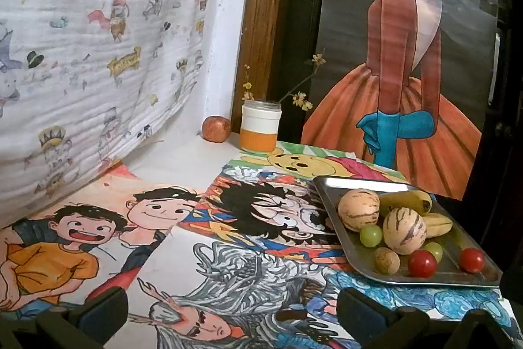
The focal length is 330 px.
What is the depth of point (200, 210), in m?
0.377
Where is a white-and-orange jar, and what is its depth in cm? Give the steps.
Position in the image: (261, 125)
Edge pixels: (257, 151), (262, 101)
Size in the image = sqrt((262 - 257)^2 + (151 - 101)^2) = 50 px
Physical size ≈ 10.6 cm
Depth = focal length * physical size / size in the image = 330 * 10.6 / 50 = 70.0 cm
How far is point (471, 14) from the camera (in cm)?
68.6
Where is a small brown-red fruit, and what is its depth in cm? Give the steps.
Position in the image: (216, 128)
Edge pixels: (201, 127), (230, 131)
Size in the image = sqrt((230 - 201)^2 + (131 - 127)^2) = 29 px
Physical size ≈ 6.6 cm
Depth = focal length * physical size / size in the image = 330 * 6.6 / 29 = 75.1 cm
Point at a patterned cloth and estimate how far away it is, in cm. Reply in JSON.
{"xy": [9, 59], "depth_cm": 18.6}
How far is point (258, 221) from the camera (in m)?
0.376
